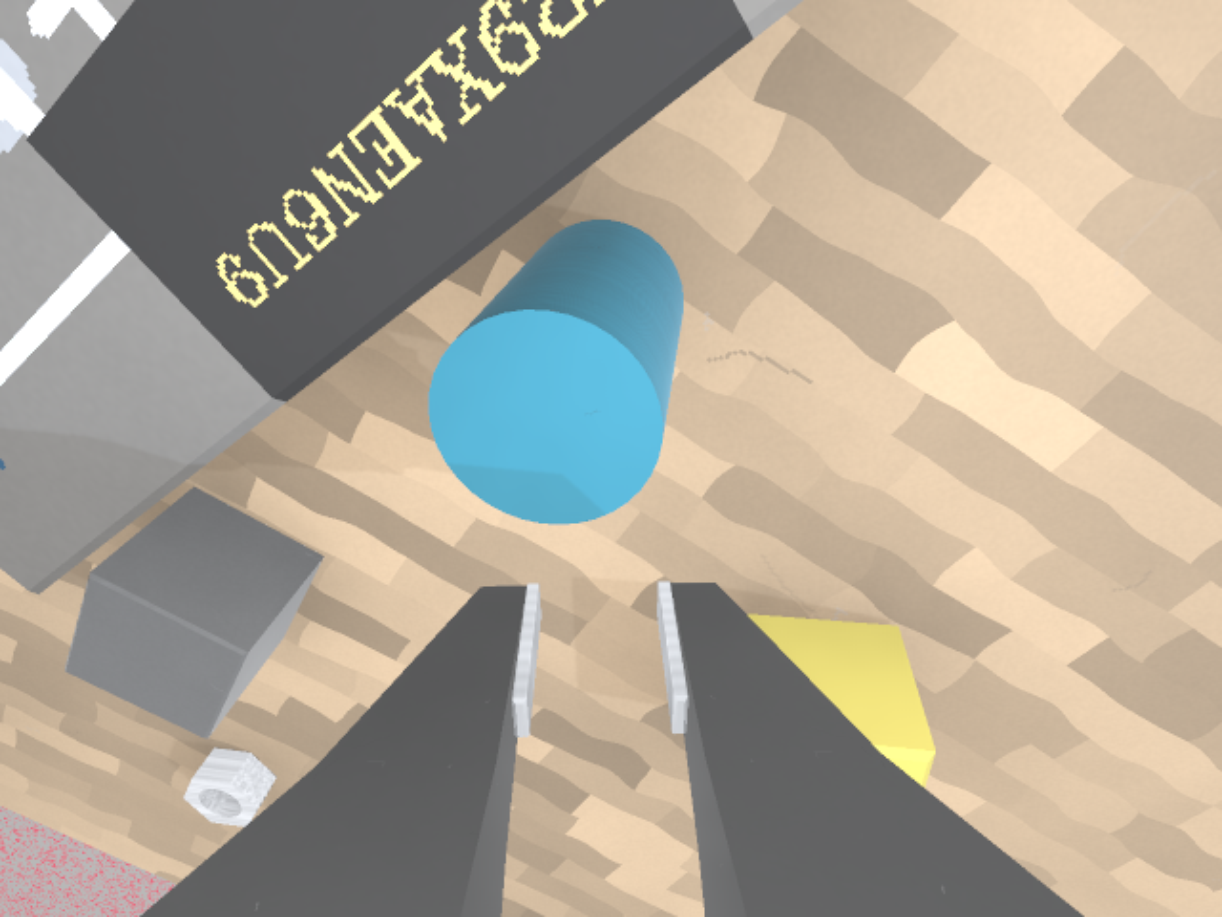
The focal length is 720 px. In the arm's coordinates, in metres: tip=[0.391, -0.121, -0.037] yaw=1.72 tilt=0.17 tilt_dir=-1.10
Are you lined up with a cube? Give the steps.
Cube: pixel (189, 610)
Going straight down, the gripper lands at: (621, 499)
Error right in the picture ≈ -0.065 m
Error up in the picture ≈ -0.011 m
Picture right, in the arm's axes = (cos(yaw), sin(yaw)) = (cos(1.72), sin(1.72)) = (-0.149, 0.989)
Picture up, in the arm's axes = (-sin(yaw), cos(yaw)) = (-0.989, -0.149)
Move = error right × picture right + error up × picture up = -0.065 × (-0.149, 0.989) + (-0.011) × (-0.989, -0.149) = (0.021, -0.063) m
Target = tip + move = (0.391, -0.121) + (0.021, -0.063) = (0.412, -0.184) m
Distance to move = √(0.021² + (-0.063)²) = 0.066 m
Lined up (within 0.02 m)? 0.066 ≥ 0.02, so no
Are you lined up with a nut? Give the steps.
Nut: pixel (235, 780)
Going straight down, the gripper lands at: (621, 499)
Error right in the picture ≈ -0.087 m
Error up in the picture ≈ -0.078 m
Picture right, in the arm's axes = (cos(yaw), sin(yaw)) = (cos(1.72), sin(1.72)) = (-0.149, 0.989)
Picture up, in the arm's axes = (-sin(yaw), cos(yaw)) = (-0.989, -0.149)
Move = error right × picture right + error up × picture up = -0.087 × (-0.149, 0.989) + (-0.078) × (-0.989, -0.149) = (0.090, -0.074) m
Target = tip + move = (0.391, -0.121) + (0.090, -0.074) = (0.481, -0.195) m
Distance to move = √(0.090² + (-0.074)²) = 0.117 m
Lined up (within 0.02 m)? 0.117 ≥ 0.02, so no
